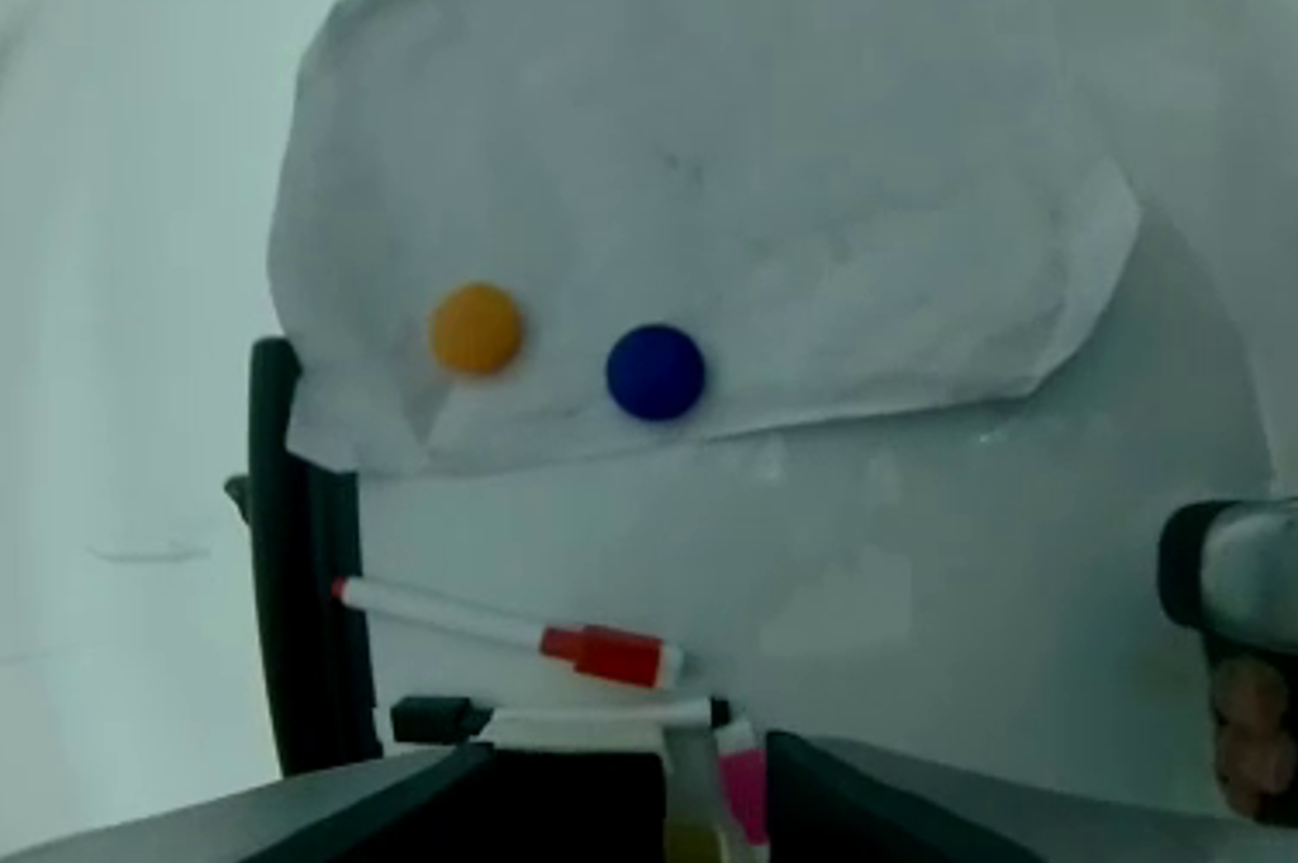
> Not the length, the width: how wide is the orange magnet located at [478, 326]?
About 3.1 cm across.
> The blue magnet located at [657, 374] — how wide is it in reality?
3.0 cm or so.
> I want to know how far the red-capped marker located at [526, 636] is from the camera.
Maybe 16.1 cm.
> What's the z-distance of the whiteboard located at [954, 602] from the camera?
15.0 cm.
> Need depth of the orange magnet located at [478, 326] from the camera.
15.8 cm from the camera.
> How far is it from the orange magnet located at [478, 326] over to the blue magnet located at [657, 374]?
Somewhere around 5.9 cm.
